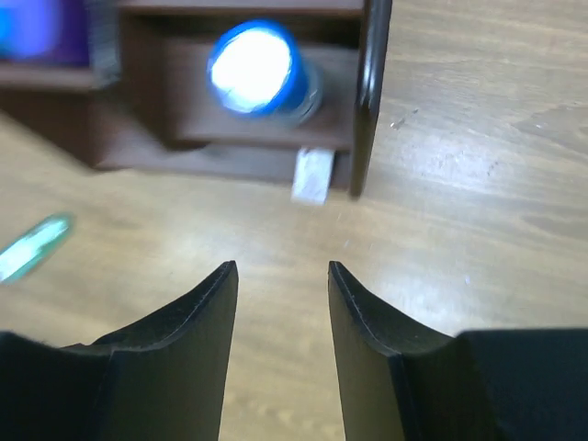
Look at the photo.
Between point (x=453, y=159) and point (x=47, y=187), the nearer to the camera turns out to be point (x=453, y=159).
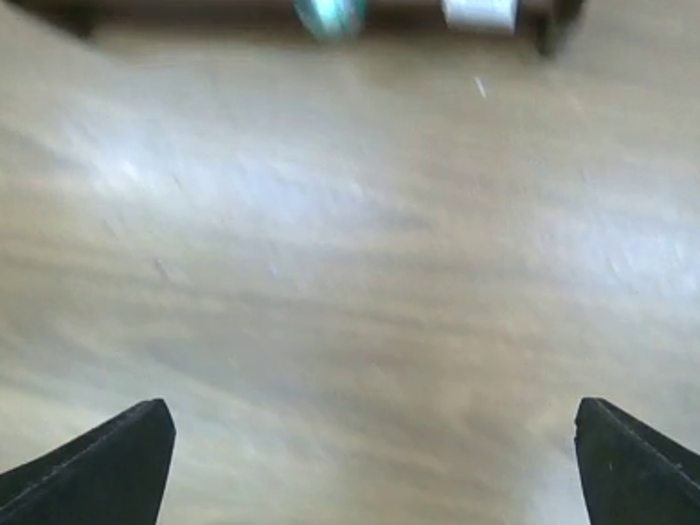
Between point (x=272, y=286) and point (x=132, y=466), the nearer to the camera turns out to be point (x=132, y=466).
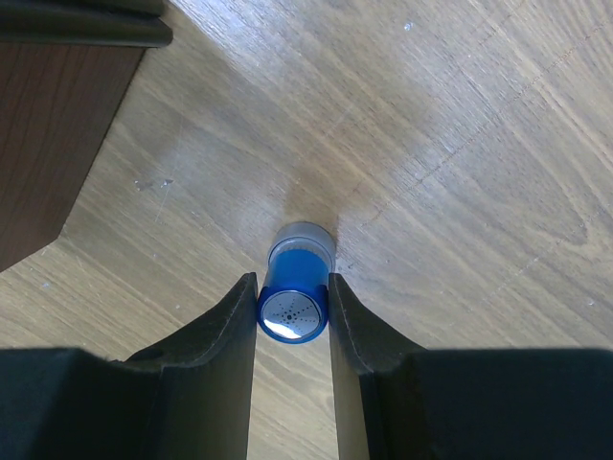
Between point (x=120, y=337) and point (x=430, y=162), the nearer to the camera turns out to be point (x=430, y=162).
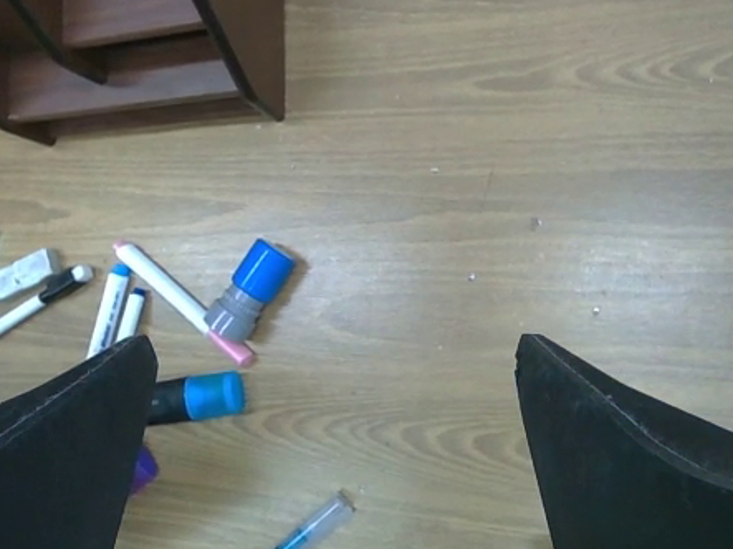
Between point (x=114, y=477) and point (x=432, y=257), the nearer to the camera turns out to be point (x=114, y=477).
